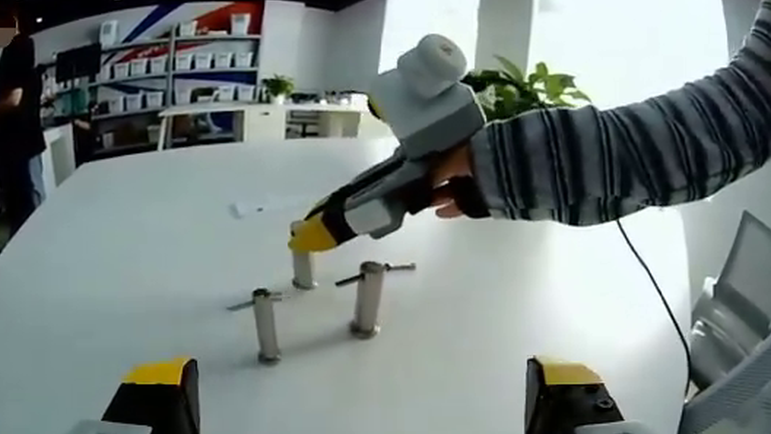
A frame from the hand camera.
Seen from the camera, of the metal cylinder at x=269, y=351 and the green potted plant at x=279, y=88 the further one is the green potted plant.
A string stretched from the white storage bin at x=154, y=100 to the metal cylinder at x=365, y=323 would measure 545.1 cm.
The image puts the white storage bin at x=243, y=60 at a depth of 452.6 cm.
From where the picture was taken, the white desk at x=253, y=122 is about 272.8 cm away.
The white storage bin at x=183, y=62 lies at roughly 400.2 cm from the camera.
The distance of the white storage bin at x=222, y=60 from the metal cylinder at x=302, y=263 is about 541.8 cm.
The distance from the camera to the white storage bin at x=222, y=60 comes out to 434.0 cm.
